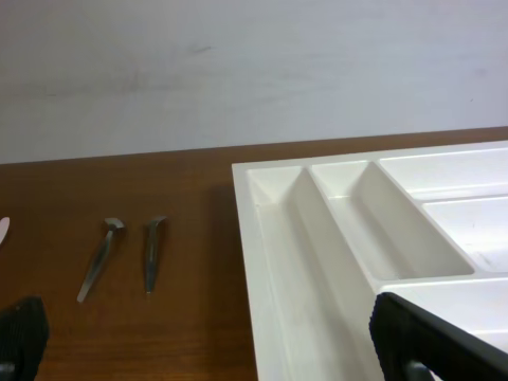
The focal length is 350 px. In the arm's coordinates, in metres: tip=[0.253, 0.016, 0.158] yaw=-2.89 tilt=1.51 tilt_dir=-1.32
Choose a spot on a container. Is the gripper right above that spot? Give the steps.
Container: at (266, 265)
Where the gripper would land: below the image
Offset right in the image ≈ 0.035 m
Offset up in the image ≈ 0.150 m
Image right, in the arm's axes = (cos(yaw), sin(yaw)) = (cos(-2.89), sin(-2.89)) = (-0.969, -0.249)
Image up, in the arm's axes = (-sin(yaw), cos(yaw)) = (0.249, -0.969)
Move = offset right × image right + offset up × image up = 0.035 × (-0.969, -0.249) + 0.150 × (0.249, -0.969) = (0.003, -0.154) m
New position = tip + move = (0.253, 0.016) + (0.003, -0.154) = (0.256, -0.138) m
Distance to move = √(0.003² + (-0.154)²) = 0.154 m
Lined up (within 0.02 m)? 0.154 ≥ 0.02, so no
